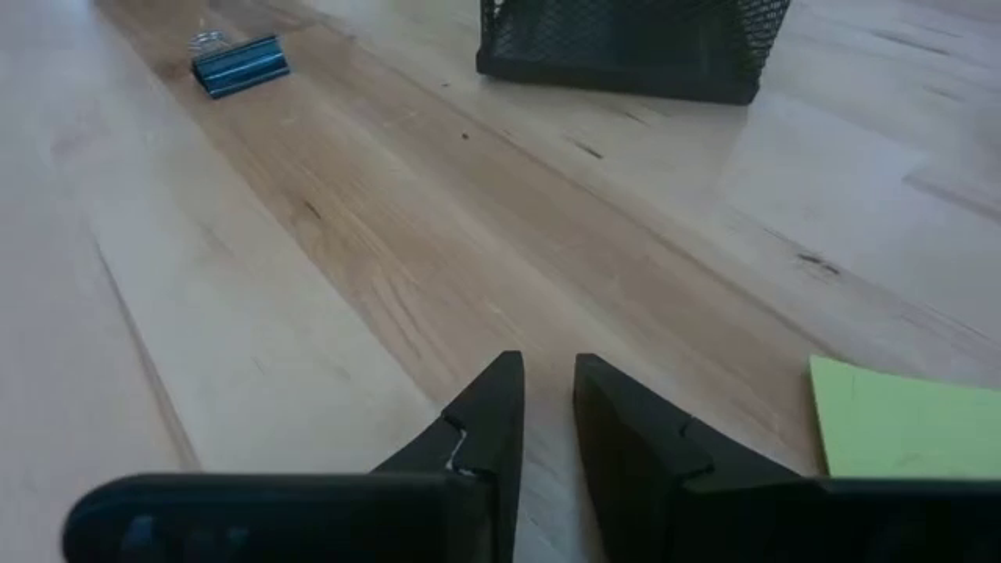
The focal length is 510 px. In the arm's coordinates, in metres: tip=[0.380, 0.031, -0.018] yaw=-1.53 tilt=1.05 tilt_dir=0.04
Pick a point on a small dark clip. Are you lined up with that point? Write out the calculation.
Small dark clip: at (230, 69)
Where the gripper would land if lowered straight down: (550, 384)
Offset right in the picture ≈ -0.118 m
Offset up in the picture ≈ 0.135 m
Picture right, in the arm's axes = (cos(yaw), sin(yaw)) = (cos(-1.53), sin(-1.53)) = (0.041, -0.999)
Picture up, in the arm's axes = (-sin(yaw), cos(yaw)) = (0.999, 0.041)
Move = offset right × picture right + offset up × picture up = -0.118 × (0.041, -0.999) + 0.135 × (0.999, 0.041) = (0.130, 0.123) m
Target = tip + move = (0.380, 0.031) + (0.130, 0.123) = (0.510, 0.154) m
Distance to move = √(0.130² + 0.123²) = 0.179 m
Lined up (within 0.02 m)? 0.179 ≥ 0.02, so no
